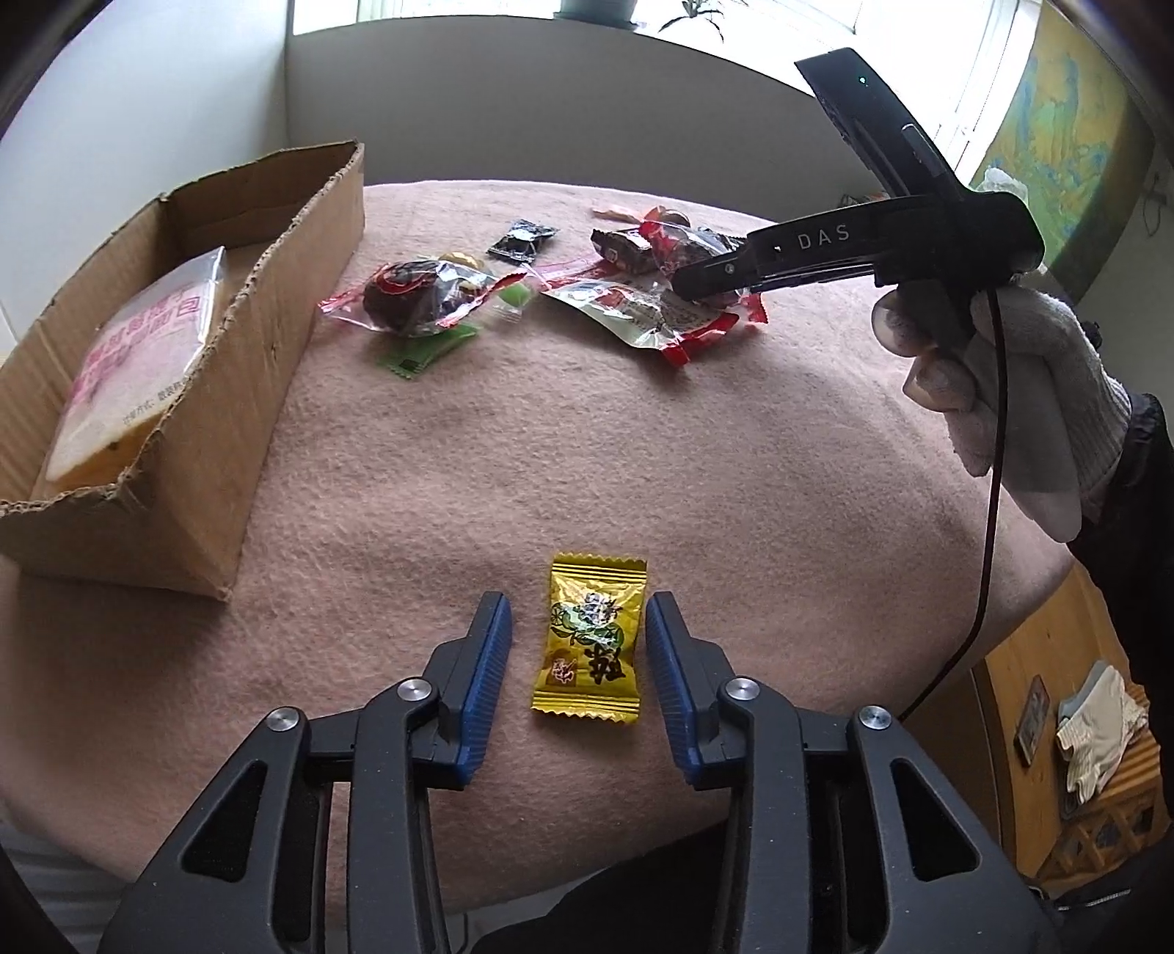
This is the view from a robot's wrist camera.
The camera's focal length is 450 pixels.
[request] Going by the picture, should the cardboard box located at x=287, y=213 be shifted left or right to make it less off-centre?
[reply] Right.
[request] Turn this picture through a half turn: is the cardboard box located at x=287, y=213 then on the left or right of it?
[reply] Right.
